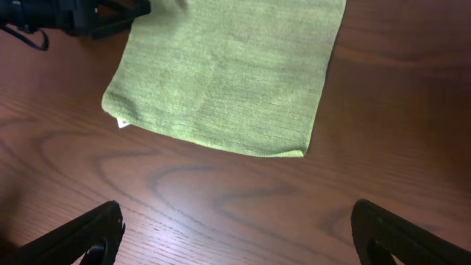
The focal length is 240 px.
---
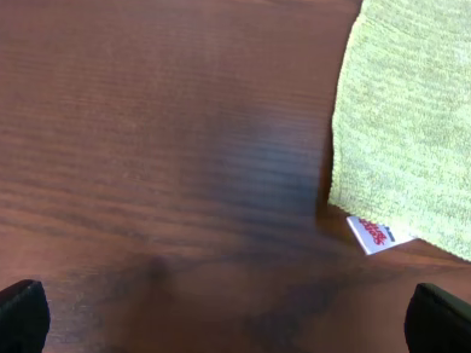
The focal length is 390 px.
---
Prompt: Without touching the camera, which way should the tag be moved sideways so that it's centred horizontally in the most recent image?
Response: Left

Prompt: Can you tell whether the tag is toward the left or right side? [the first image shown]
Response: Left

